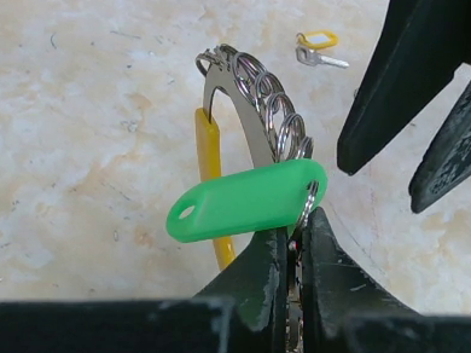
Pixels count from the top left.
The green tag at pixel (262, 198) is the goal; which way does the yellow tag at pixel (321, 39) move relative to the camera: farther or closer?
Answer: Closer
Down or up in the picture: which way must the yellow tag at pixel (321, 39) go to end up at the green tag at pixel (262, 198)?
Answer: Down
